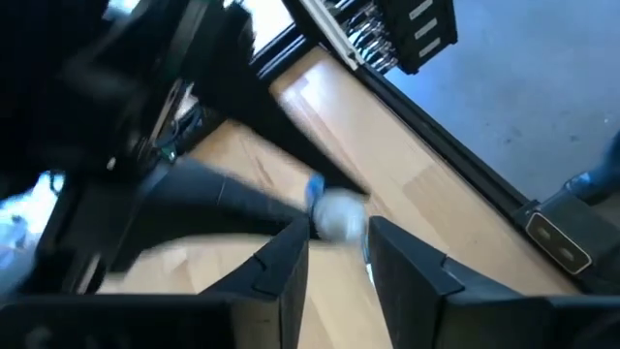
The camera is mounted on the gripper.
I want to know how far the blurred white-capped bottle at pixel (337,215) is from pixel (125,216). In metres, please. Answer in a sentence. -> They're about 0.067 m apart.
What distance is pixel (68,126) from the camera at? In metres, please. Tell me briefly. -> Close to 0.080 m.
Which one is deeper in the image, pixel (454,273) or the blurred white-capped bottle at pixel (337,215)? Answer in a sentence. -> I'd go with the blurred white-capped bottle at pixel (337,215).
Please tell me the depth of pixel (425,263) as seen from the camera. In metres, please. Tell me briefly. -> About 0.071 m.
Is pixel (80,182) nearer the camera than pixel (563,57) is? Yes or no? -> yes
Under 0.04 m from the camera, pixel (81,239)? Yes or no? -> no
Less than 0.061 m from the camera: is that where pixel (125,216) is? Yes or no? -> no
